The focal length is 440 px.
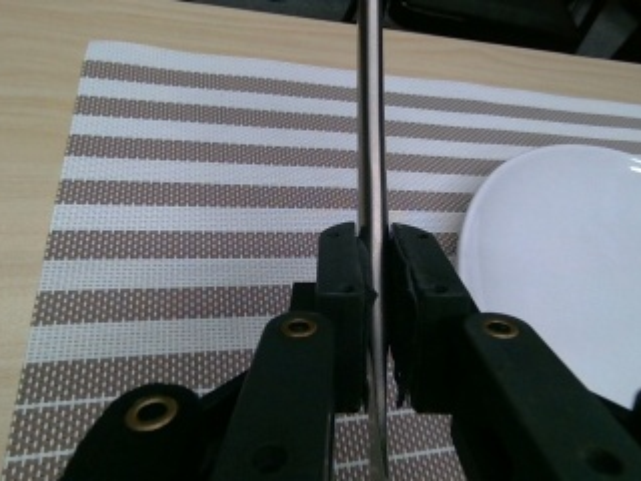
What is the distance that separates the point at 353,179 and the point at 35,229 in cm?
12.0

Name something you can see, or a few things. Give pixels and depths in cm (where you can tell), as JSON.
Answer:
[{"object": "placemat", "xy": [215, 201], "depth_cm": 16.9}, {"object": "knife", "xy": [371, 129]}]

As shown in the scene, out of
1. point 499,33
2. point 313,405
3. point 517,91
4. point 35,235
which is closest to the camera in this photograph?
point 313,405

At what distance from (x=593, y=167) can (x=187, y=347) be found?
0.202 metres

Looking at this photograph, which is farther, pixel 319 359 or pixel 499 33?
pixel 499 33

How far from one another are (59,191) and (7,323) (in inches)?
1.97

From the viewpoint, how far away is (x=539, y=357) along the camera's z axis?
0.207 feet

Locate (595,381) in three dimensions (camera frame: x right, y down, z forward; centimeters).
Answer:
(10.2, 5.2, 15.5)

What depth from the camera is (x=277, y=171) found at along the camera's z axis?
0.184 metres

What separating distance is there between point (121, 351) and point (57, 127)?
9.8 cm

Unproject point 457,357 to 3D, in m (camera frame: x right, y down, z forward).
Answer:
(0.024, 0.021, 0.076)

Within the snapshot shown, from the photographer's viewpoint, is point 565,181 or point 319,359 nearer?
point 319,359

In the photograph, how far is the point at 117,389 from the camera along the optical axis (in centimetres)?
12.7

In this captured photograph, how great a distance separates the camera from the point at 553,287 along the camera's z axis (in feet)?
0.571

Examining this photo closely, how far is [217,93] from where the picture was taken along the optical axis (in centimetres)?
20.3

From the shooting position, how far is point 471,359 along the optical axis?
0.069 m

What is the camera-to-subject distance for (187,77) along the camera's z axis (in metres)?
0.204

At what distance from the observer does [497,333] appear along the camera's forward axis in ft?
0.229
